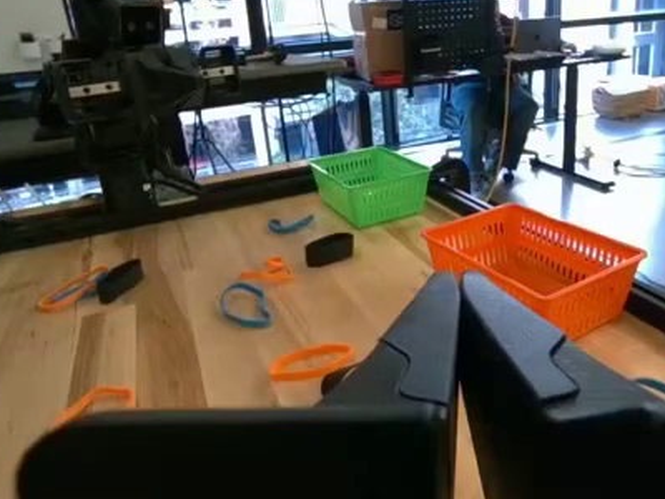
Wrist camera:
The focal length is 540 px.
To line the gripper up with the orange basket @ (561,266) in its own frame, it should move 12 cm right and 16 cm down.
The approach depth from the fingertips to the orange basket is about 32 cm.
